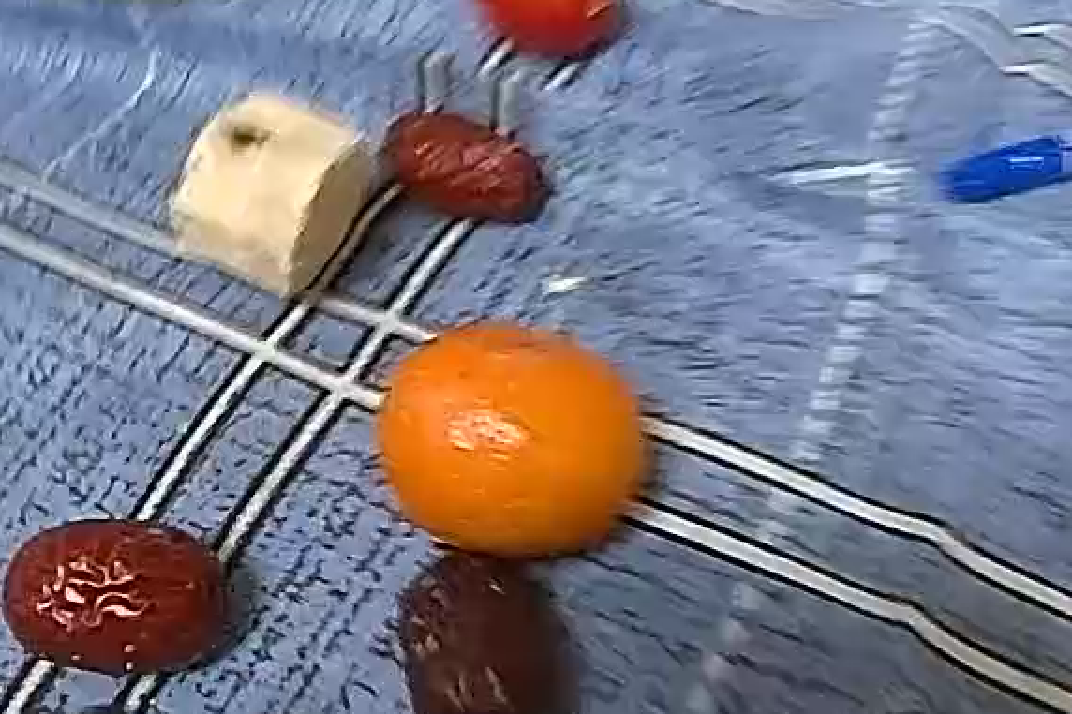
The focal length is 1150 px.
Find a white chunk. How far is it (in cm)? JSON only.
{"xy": [274, 184], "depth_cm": 17.5}
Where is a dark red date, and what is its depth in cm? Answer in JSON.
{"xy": [98, 591], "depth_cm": 14.6}
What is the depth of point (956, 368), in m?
0.179
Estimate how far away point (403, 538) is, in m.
0.168
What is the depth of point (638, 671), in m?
0.151
